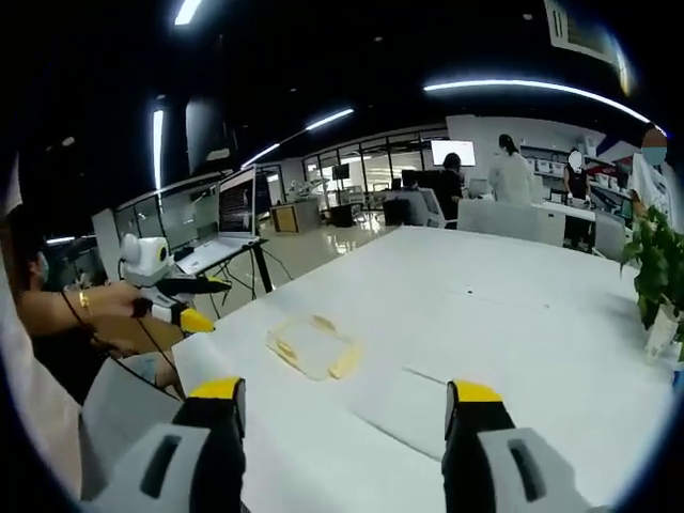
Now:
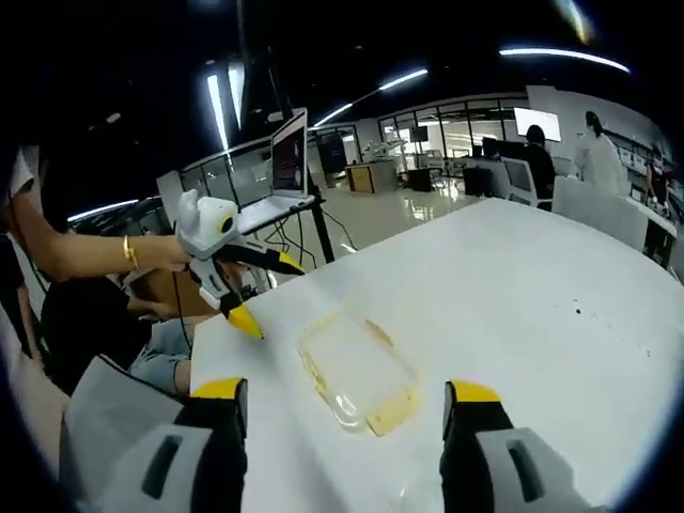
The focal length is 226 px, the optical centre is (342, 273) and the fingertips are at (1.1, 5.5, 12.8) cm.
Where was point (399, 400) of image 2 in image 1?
[346, 356]
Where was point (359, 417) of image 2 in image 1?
[322, 373]
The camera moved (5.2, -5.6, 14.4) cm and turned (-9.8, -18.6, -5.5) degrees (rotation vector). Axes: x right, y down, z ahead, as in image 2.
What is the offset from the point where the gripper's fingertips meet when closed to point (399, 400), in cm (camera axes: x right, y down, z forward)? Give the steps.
In image 1: (346, 356)
Lens distortion: too large to triangulate
Estimated depth ~ 21.7 cm
Right of the camera ~ 6.3 cm
Down from the camera ~ 14.2 cm
Offset = (right, down, depth) - fingertips = (6.3, 14.2, 21.7) - (1.1, 5.5, 12.8) = (5.2, 8.7, 8.9) cm
Between the fingers? no
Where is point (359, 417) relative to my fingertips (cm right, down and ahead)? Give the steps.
In image 1: (322, 373)
Lens distortion: too large to triangulate
Estimated depth ~ 20.9 cm
Right of the camera ~ 1.8 cm
Down from the camera ~ 15.7 cm
Offset = (right, down, depth) - fingertips = (1.8, 15.7, 20.9) - (1.1, 5.5, 12.8) = (0.7, 10.2, 8.1) cm
Between the fingers? no
